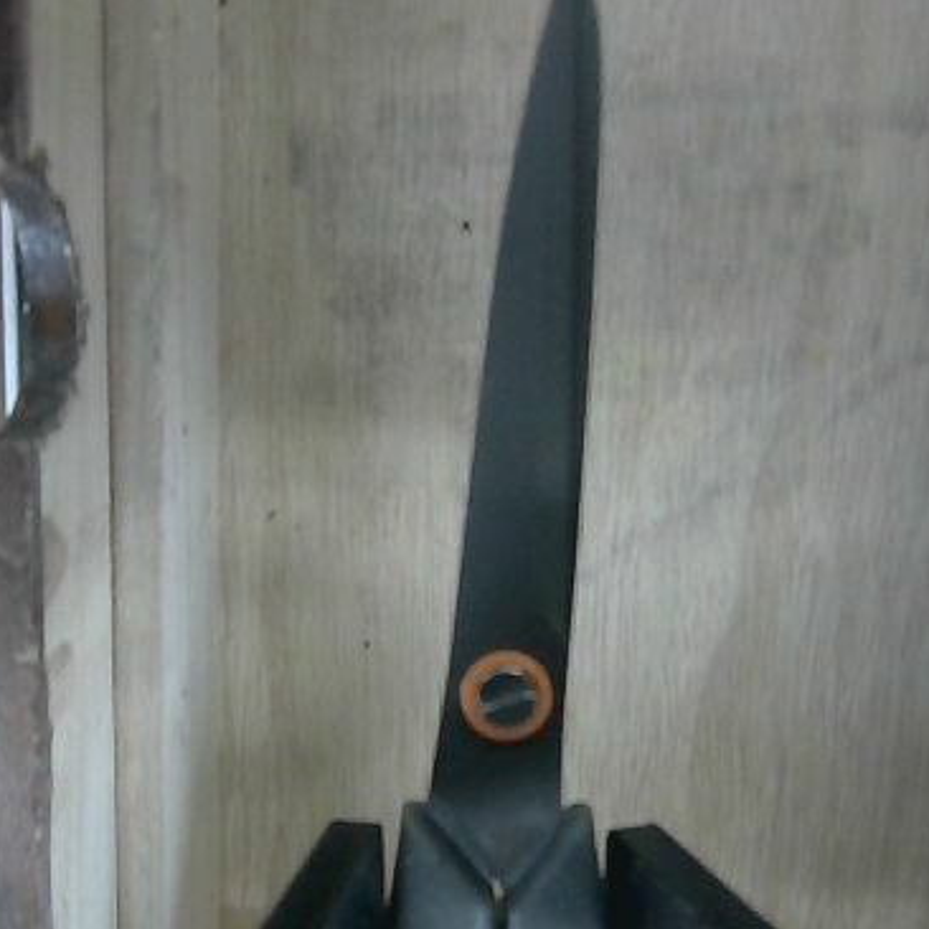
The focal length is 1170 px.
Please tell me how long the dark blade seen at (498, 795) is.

Roughly 10.6 centimeters

